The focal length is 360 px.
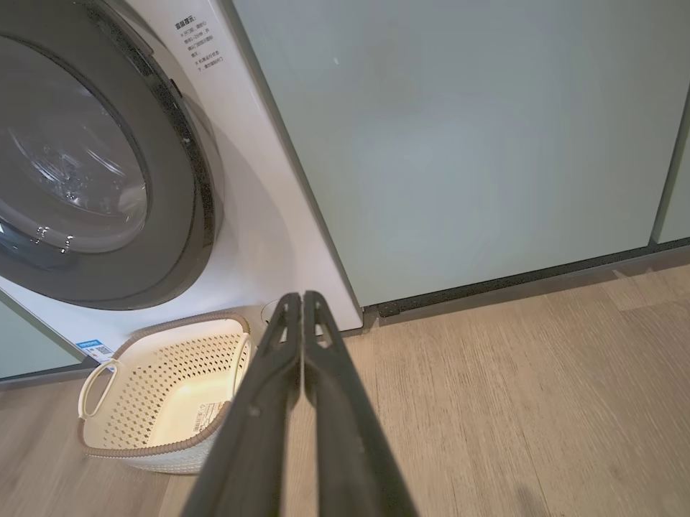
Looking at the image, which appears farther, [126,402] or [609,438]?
[126,402]

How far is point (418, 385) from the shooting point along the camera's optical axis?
545 millimetres

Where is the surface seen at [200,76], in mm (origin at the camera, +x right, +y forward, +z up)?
(-146, 337, 185)

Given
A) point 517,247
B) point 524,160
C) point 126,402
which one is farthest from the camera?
point 126,402

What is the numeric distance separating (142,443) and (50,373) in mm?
444

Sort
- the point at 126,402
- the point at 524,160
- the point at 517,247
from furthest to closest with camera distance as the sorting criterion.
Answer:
the point at 126,402 > the point at 517,247 > the point at 524,160

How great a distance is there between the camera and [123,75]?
0.306 metres

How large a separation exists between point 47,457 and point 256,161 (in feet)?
2.655

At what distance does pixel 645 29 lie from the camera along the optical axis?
339 millimetres

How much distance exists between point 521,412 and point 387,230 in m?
0.295

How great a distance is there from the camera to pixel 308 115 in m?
0.373

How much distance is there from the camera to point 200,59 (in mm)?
328

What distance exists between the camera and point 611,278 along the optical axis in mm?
596

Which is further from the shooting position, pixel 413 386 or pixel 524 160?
pixel 413 386

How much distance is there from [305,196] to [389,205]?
0.108m

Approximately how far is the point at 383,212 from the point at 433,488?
0.347 meters

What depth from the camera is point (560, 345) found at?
1.751 ft

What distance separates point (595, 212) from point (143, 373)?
76.4cm

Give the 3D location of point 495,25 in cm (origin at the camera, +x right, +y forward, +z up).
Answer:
(13.7, 33.0, 21.4)

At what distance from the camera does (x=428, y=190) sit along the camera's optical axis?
44.3 centimetres

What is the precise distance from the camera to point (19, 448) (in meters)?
0.713

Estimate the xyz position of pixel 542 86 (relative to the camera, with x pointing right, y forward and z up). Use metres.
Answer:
(0.197, 0.370, 0.173)

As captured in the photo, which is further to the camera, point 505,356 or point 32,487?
point 32,487
